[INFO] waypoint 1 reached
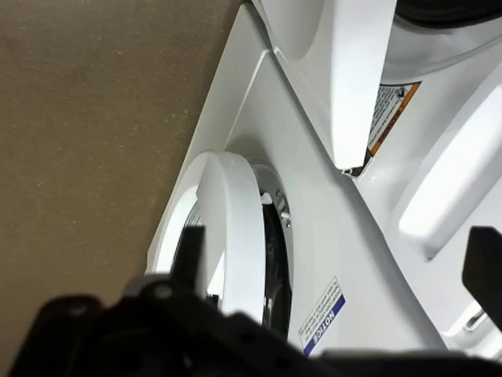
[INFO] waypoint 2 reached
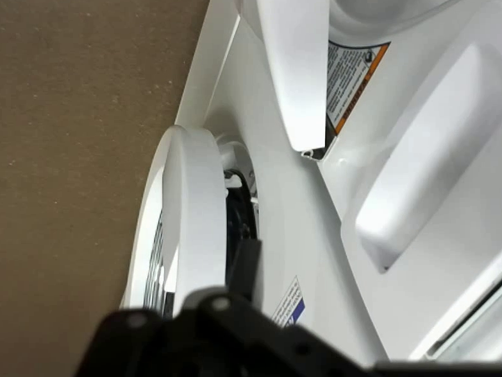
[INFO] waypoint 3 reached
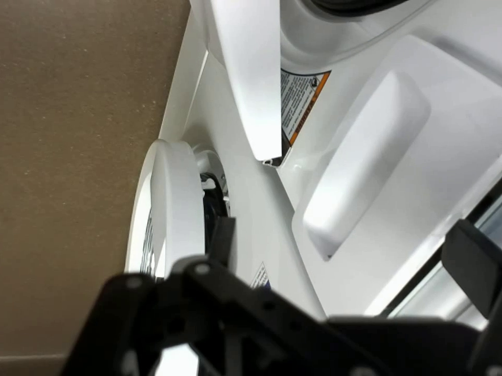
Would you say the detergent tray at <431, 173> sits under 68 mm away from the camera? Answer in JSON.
{"answer": false}
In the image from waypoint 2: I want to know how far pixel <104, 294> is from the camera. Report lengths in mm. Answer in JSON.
{"answer_mm": 1380}
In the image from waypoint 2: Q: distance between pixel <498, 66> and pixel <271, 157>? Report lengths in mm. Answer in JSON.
{"answer_mm": 268}
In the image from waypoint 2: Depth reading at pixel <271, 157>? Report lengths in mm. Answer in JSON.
{"answer_mm": 432}
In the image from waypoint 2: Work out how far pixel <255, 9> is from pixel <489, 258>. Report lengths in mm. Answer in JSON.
{"answer_mm": 149}
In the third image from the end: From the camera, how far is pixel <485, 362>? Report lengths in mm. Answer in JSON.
{"answer_mm": 95}
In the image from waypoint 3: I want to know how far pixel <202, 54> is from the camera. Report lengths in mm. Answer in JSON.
{"answer_mm": 690}
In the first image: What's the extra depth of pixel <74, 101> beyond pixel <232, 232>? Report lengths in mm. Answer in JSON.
{"answer_mm": 557}
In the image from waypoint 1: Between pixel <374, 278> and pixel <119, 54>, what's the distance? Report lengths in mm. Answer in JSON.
{"answer_mm": 814}
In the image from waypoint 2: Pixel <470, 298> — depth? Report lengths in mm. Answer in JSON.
{"answer_mm": 169}
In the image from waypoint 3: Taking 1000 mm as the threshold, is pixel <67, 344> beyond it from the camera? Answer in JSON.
{"answer": true}
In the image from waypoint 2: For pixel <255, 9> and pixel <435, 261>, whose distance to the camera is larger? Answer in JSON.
{"answer": "pixel <255, 9>"}
